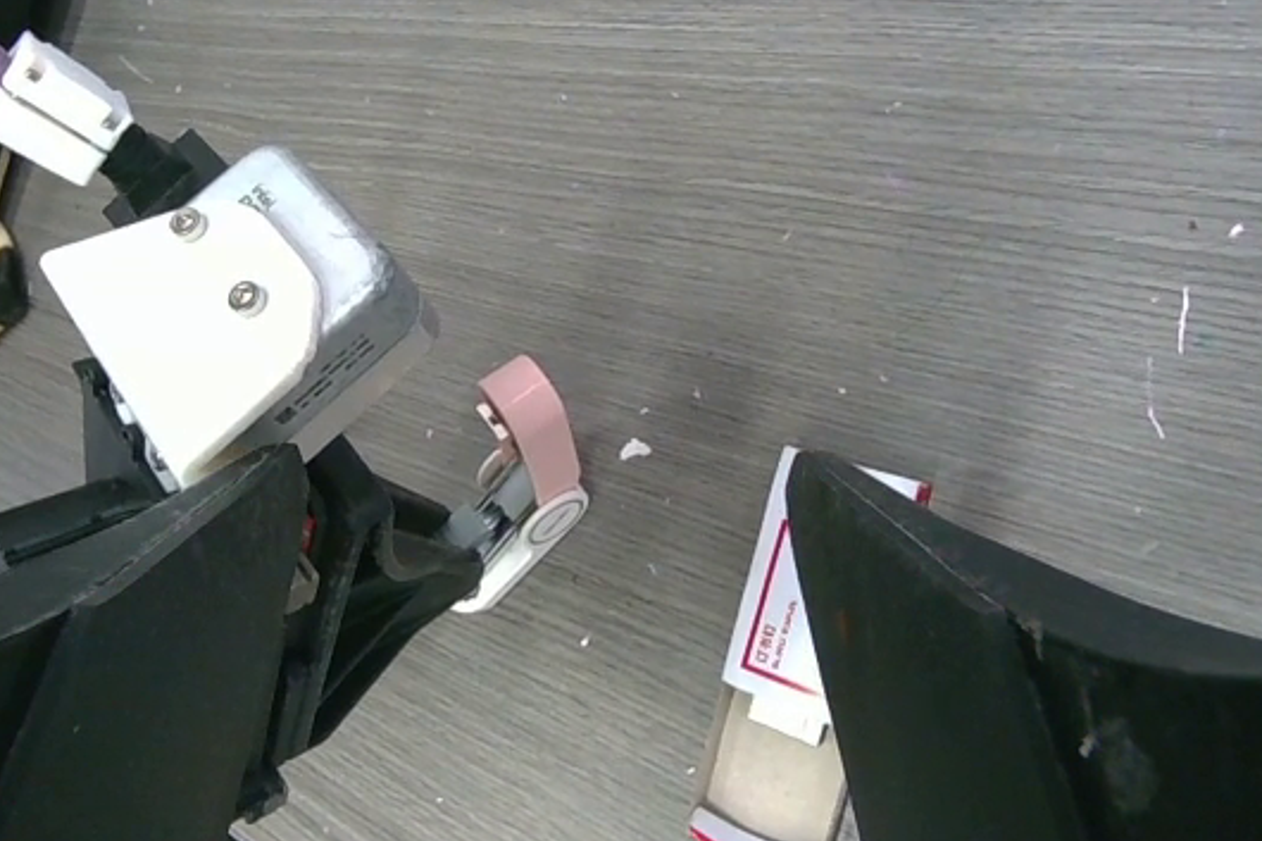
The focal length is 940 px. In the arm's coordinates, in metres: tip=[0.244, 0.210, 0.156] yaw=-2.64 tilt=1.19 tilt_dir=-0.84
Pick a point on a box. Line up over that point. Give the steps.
Box: at (767, 811)
Spot straight below the gripper: (801, 528)
Error right in the image ≈ -0.015 m
Error up in the image ≈ -0.077 m
Image right, in the arm's axes = (cos(yaw), sin(yaw)) = (cos(-2.64), sin(-2.64)) = (-0.877, -0.481)
Image up, in the arm's axes = (-sin(yaw), cos(yaw)) = (0.481, -0.877)
Move = error right · image right + error up · image up = -0.015 · (-0.877, -0.481) + (-0.077) · (0.481, -0.877) = (-0.024, 0.075) m
Goal = tip + move = (0.244, 0.210) + (-0.024, 0.075) = (0.220, 0.285) m
Length of the move = √((-0.024)² + 0.075²) = 0.079 m
Already lined up (within 0.02 m)? 0.079 ≥ 0.02, so no
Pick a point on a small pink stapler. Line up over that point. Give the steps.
Small pink stapler: at (534, 503)
Spot straight below the gripper: (801, 528)
Error right in the image ≈ -0.081 m
Error up in the image ≈ 0.010 m
Image right, in the arm's axes = (cos(yaw), sin(yaw)) = (cos(-2.64), sin(-2.64)) = (-0.877, -0.481)
Image up, in the arm's axes = (-sin(yaw), cos(yaw)) = (0.481, -0.877)
Move = error right · image right + error up · image up = -0.081 · (-0.877, -0.481) + 0.010 · (0.481, -0.877) = (0.076, 0.030) m
Goal = tip + move = (0.244, 0.210) + (0.076, 0.030) = (0.320, 0.240) m
Length of the move = √(0.076² + 0.030²) = 0.082 m
Already lined up (within 0.02 m)? 0.082 ≥ 0.02, so no
